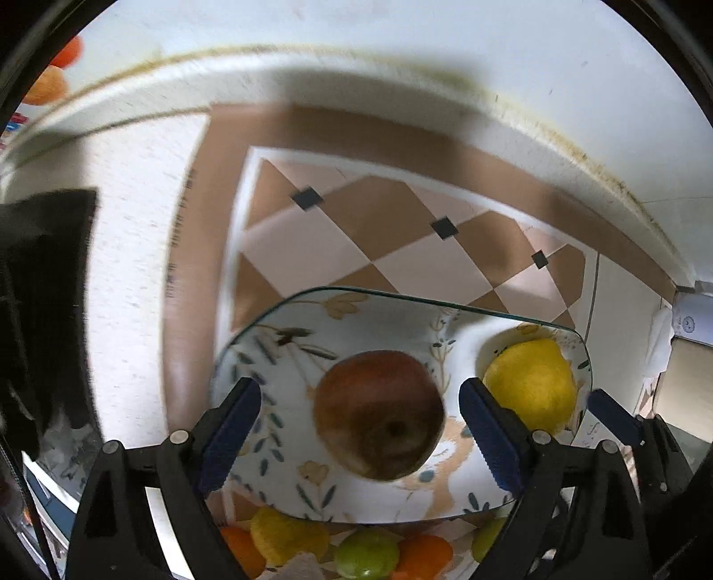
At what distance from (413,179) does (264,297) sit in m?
0.109

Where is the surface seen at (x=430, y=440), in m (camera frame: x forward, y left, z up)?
(0.099, -0.029, -0.056)

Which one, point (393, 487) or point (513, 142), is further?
point (393, 487)

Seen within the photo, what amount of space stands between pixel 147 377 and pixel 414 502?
206 millimetres

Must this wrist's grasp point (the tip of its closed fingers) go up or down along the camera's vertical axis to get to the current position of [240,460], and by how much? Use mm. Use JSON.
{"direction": "down", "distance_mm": 58}

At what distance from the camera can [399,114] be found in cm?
13.4

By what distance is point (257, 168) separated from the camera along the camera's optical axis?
137mm

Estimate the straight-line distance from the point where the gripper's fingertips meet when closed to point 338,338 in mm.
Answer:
22

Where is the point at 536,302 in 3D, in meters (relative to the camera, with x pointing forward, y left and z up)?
(0.166, -0.126, 0.000)

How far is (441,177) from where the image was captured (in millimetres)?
149

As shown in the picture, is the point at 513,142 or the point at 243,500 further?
the point at 243,500

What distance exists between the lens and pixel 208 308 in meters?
0.142

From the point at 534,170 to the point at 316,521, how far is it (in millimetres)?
286

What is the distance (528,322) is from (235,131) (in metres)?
0.208

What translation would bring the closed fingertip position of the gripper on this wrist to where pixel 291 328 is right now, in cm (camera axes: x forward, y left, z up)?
(0.0, 3.3, 2.2)

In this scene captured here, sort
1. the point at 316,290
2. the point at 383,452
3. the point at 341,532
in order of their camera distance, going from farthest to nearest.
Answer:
1. the point at 341,532
2. the point at 316,290
3. the point at 383,452

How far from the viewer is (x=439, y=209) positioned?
0.497ft

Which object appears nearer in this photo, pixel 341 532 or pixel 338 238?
pixel 338 238

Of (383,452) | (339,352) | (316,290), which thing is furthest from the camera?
(339,352)

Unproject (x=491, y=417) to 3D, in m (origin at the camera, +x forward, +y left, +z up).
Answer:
(0.082, -0.046, -0.040)

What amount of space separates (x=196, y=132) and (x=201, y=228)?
0.068 meters

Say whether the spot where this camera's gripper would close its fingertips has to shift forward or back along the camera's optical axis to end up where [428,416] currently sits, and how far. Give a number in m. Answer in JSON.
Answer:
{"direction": "back", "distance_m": 0.033}

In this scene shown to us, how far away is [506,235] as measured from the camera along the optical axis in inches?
6.24

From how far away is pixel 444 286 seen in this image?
0.514ft

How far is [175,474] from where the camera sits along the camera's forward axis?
0.163ft

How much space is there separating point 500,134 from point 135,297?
25.3 centimetres

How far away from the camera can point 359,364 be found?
0.107 m
